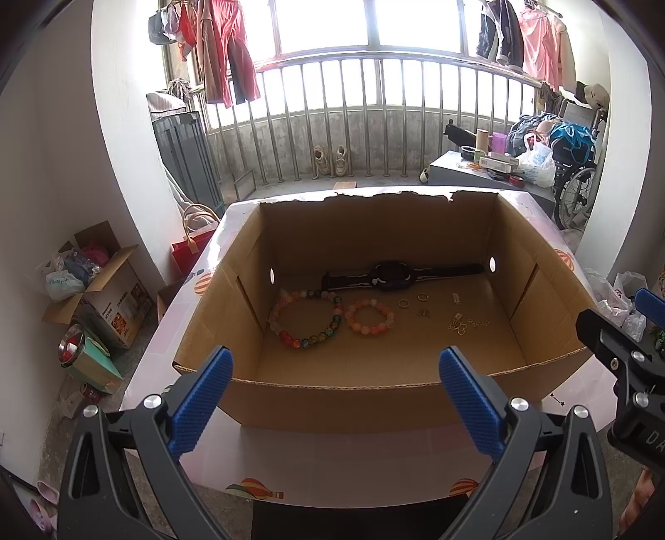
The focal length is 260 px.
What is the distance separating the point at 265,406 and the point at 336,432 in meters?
0.078

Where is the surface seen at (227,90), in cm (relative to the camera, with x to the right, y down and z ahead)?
(-58.3, -105.8, 105.1)

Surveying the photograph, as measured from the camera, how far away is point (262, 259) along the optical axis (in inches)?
11.06

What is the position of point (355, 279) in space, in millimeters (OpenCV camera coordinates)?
(28, 0, 313)

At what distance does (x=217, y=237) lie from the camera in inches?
18.27

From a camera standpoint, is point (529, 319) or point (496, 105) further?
point (496, 105)

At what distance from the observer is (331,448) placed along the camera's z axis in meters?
0.178

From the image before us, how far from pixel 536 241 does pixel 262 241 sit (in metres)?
0.289

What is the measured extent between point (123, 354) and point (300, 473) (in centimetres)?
110.5

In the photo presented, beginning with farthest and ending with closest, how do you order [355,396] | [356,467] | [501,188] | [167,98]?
1. [167,98]
2. [501,188]
3. [356,467]
4. [355,396]

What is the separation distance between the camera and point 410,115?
5.095 ft

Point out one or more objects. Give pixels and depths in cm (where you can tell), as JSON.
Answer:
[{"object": "cardboard box", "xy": [374, 399], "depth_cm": 12.2}, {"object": "big colorful bead bracelet", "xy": [306, 318]}, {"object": "small orange bead bracelet", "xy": [371, 319]}, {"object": "black watch", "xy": [393, 276], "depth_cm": 30.1}]

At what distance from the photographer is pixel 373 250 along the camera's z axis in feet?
1.018

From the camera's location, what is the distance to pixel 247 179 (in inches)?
72.85

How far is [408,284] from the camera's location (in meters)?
0.296

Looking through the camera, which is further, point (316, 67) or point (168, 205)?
point (316, 67)

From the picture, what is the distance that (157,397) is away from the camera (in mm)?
65

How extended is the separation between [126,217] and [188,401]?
40.03 inches
